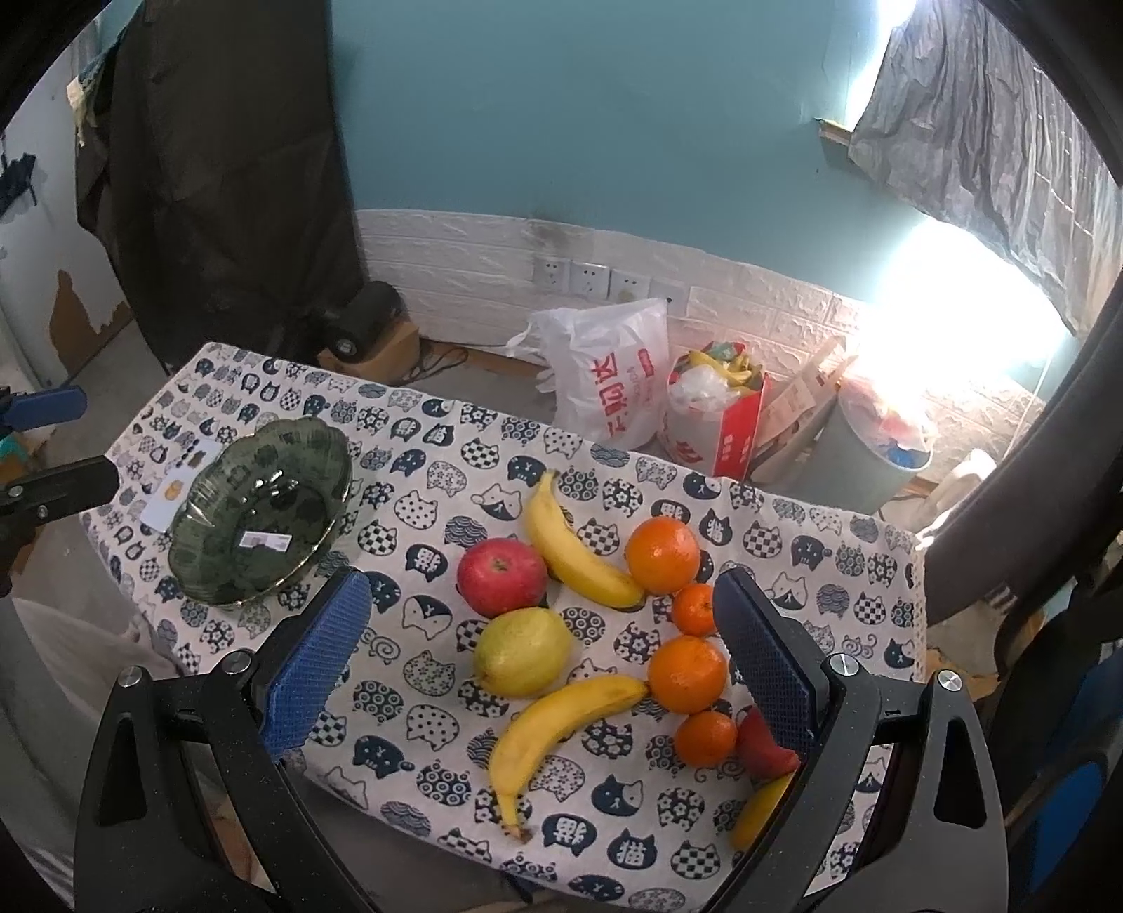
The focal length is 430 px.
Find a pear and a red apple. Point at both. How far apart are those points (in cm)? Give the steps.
Pear: at (524, 648), depth ≈ 28.4 cm
Red apple: at (500, 575), depth ≈ 32.5 cm
Offset across the image ≈ 4.8 cm
Depth offset = 32.5 - 28.4 = 4.1 cm
Distance = √(offset across the image² + depth offset²) = √(4.8² + 4.1²) = 6.3 cm
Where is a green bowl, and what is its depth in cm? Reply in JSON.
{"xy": [282, 480], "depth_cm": 45.4}
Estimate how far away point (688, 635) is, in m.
0.313
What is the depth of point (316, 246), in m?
0.866
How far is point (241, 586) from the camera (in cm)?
36.0
